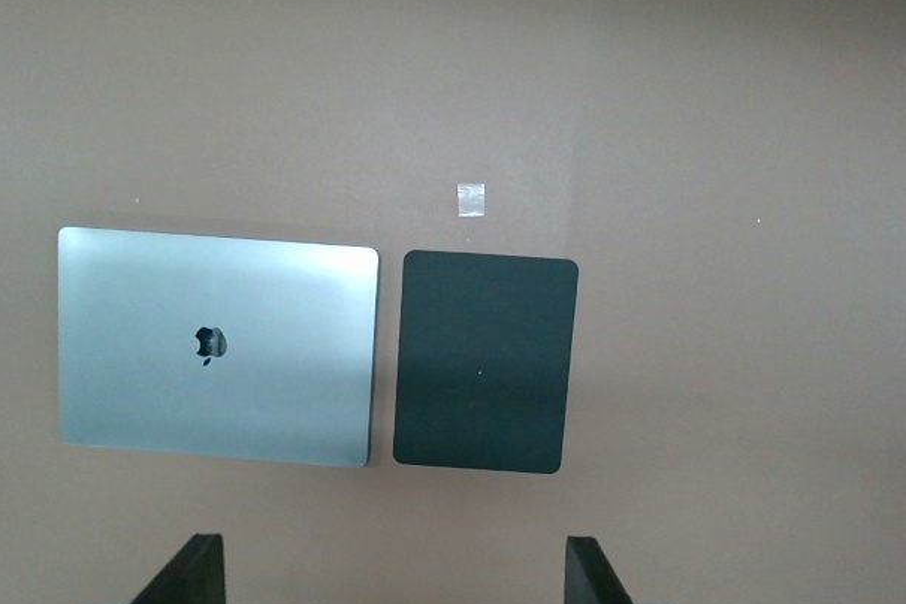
Operator: wrist camera vertical offset from the gripper's centerline to the silver laptop at (207, 346)
Robot: 0.5 inches up
Operator: After going 7 inches forward, am I still short of the silver laptop at (207, 346)?
[1] No
[2] Yes
Robot: [2]
Operator: Is the gripper to the left of the silver laptop at (207, 346) in the image?
[1] No
[2] Yes
Robot: [1]
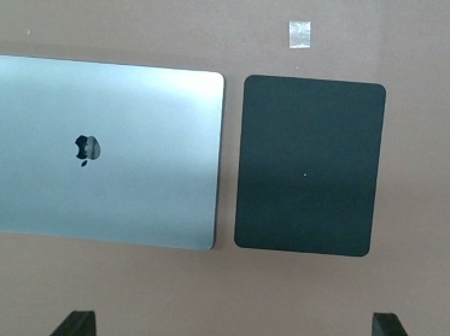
Operator: wrist camera vertical offset from the gripper's centerline to the silver laptop at (82, 148)
[1] 1.1 inches down
[2] 1.1 inches up
Robot: [2]
Operator: After going 6 inches forward, am I still short of the silver laptop at (82, 148)?
[1] No
[2] Yes
Robot: [2]
Operator: Is the gripper to the left of the silver laptop at (82, 148) in the image?
[1] No
[2] Yes
Robot: [1]
